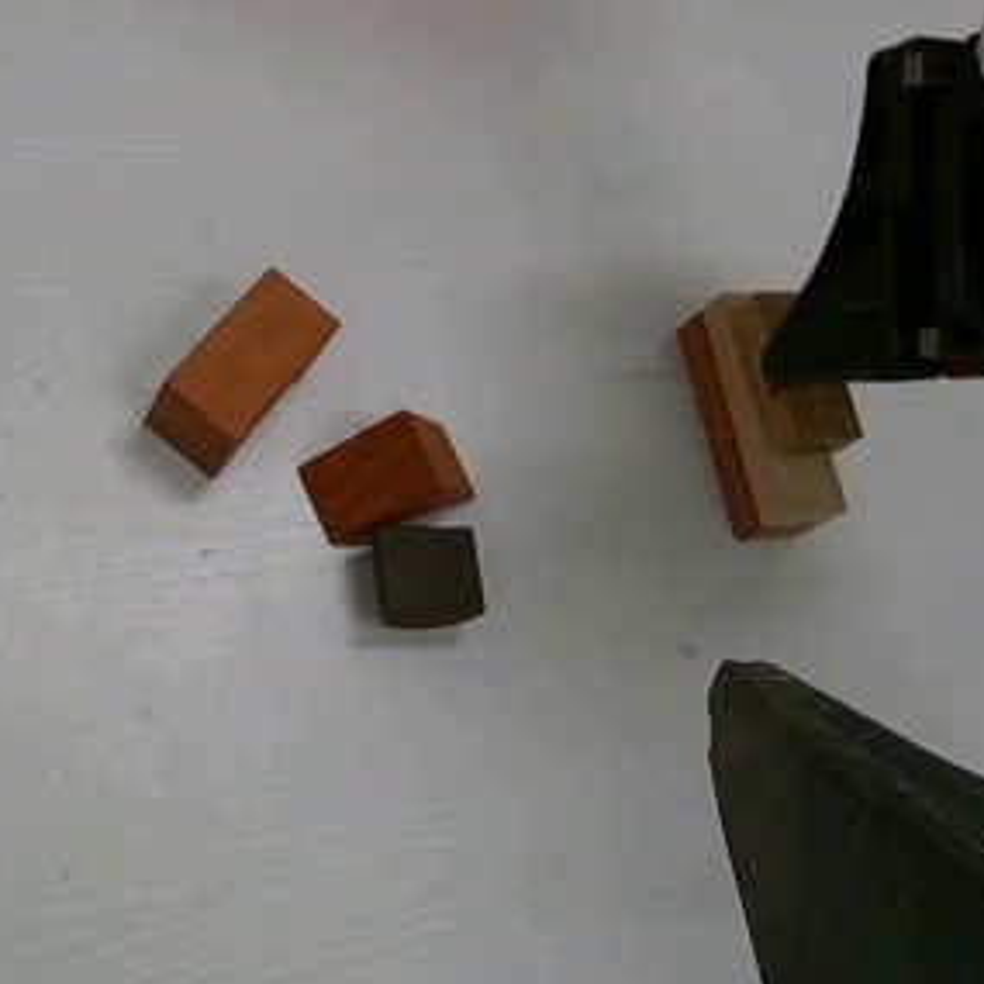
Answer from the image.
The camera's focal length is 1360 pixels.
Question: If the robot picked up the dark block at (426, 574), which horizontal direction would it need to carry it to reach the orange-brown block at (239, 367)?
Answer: left

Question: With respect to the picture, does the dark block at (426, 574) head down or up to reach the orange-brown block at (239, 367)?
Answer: up

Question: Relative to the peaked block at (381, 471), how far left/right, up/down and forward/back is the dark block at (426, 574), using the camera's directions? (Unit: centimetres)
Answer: right 1.4 cm / down 3.3 cm / back 0.6 cm

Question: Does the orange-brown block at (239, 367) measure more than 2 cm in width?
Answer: yes

